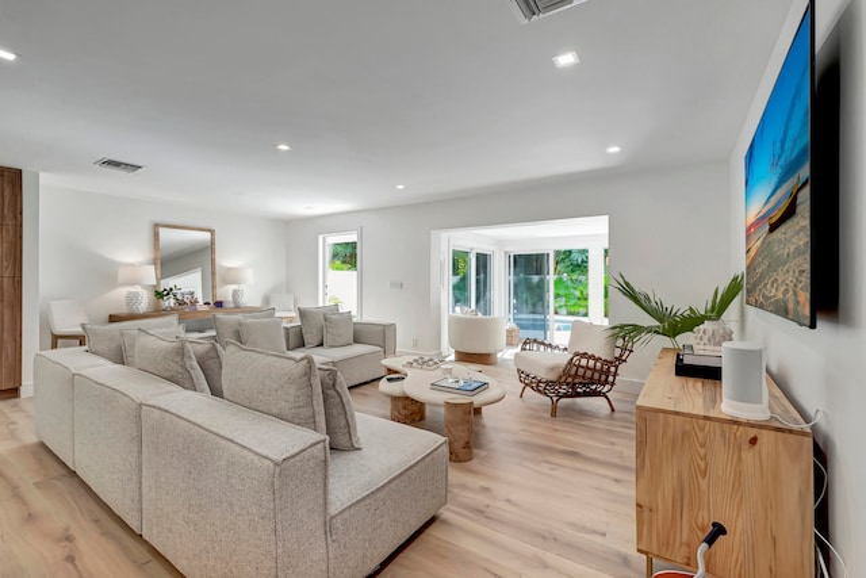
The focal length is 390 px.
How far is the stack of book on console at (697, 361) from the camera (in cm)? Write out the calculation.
Opposite edges: (674, 362), (721, 362)
True size ≈ 24.2 cm
Size in pixels = 721 − 674 = 47 px
Distance = focal length × true size / size in pixels = 390 × 24.2 / 47 = 200.8 cm
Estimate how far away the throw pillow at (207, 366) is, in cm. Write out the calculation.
Opposite edges: (195, 338), (222, 397)
True size ≈ 36.6 cm
Size in pixels = √((222 − 195)² + (397 − 338)²) = 65 px
Distance = focal length × true size / size in pixels = 390 × 36.6 / 65 = 219.6 cm
